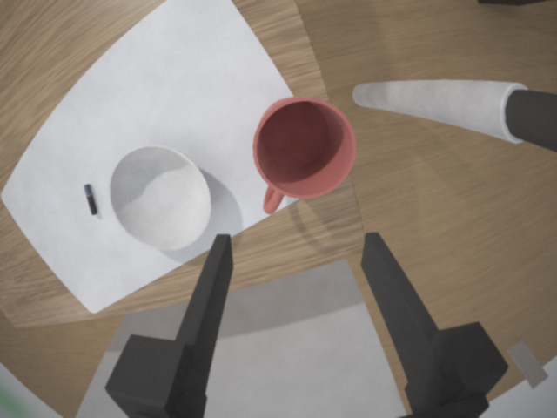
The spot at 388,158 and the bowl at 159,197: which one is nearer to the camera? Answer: the bowl at 159,197
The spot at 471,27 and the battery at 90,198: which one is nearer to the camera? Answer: the battery at 90,198
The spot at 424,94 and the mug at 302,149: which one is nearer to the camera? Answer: the mug at 302,149
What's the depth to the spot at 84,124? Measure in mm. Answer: 281 mm
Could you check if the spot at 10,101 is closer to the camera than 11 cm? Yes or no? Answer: no
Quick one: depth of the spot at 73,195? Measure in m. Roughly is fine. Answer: 0.32 m
